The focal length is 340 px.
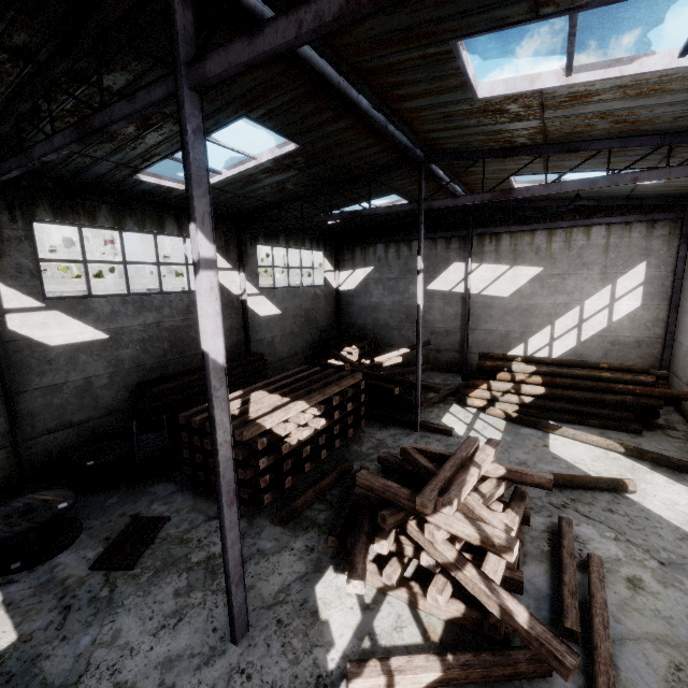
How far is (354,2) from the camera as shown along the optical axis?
268 cm

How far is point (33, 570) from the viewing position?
639 centimetres

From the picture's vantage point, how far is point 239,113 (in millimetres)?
6969

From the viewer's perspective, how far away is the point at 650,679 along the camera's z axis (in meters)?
4.44

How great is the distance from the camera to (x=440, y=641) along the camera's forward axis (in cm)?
497

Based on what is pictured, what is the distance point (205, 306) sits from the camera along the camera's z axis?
4.11 metres

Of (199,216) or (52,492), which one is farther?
(52,492)

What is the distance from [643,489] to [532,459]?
2397mm

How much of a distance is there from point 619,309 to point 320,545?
1557 cm

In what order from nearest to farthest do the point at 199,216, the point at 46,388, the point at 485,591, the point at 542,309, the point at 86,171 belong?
the point at 199,216 → the point at 485,591 → the point at 86,171 → the point at 46,388 → the point at 542,309

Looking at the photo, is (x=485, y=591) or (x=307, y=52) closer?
(x=485, y=591)

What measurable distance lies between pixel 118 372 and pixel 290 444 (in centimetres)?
638

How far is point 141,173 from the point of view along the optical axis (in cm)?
955

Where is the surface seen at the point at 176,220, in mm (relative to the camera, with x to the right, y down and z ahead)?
(-5930, -4366, 12203)

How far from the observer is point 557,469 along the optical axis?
9297 mm

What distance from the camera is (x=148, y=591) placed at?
5.88m

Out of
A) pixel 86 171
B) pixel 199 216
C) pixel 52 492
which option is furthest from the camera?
pixel 86 171

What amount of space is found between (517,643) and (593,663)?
0.90 m

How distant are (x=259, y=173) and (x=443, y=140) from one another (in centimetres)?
524

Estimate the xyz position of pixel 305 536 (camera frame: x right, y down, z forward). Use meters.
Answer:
(-0.78, 3.96, 7.05)

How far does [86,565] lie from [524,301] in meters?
17.9

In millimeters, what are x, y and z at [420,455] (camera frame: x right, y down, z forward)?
(1545, 2236, 6914)
